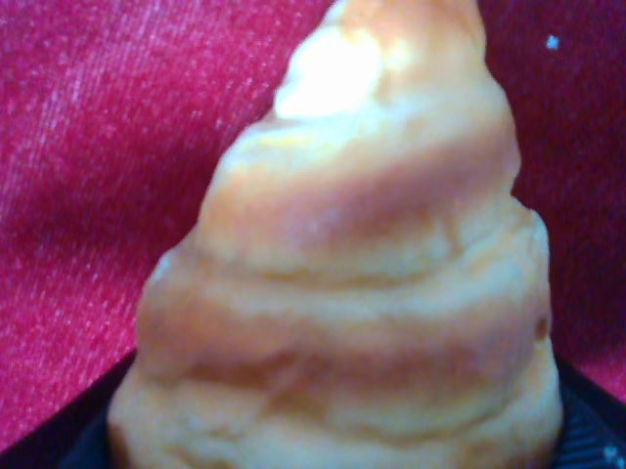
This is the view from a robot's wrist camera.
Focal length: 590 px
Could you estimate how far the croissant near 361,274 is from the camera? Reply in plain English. 7.6 cm from the camera.
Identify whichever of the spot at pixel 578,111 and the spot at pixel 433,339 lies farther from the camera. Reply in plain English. the spot at pixel 578,111
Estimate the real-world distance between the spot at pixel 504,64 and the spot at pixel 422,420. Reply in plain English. 6.0 cm or so.
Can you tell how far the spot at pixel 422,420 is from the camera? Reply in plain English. About 7.6 cm.
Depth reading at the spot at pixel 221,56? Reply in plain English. 9.9 cm.
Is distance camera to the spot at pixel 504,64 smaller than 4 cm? no
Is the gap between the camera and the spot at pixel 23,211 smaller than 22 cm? yes
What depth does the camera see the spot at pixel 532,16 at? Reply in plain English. The spot at pixel 532,16 sits about 9.6 cm away.
